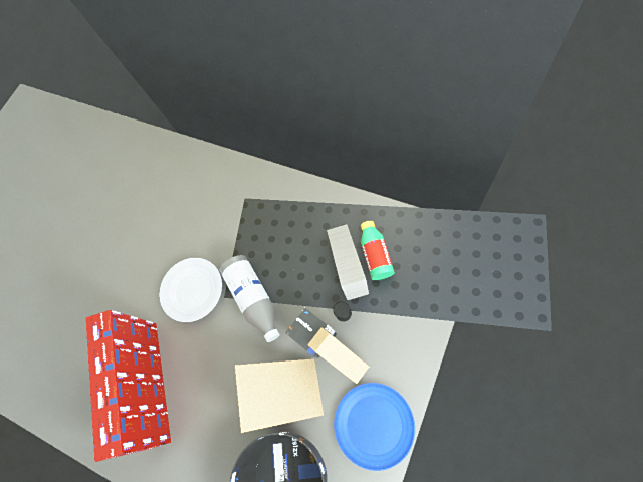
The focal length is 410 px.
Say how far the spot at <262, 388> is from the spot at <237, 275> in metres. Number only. 0.249
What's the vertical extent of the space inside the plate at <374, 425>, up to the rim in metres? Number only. 0.012
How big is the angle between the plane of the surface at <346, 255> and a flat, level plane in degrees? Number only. 37
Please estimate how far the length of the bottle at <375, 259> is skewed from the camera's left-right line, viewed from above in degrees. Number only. 77
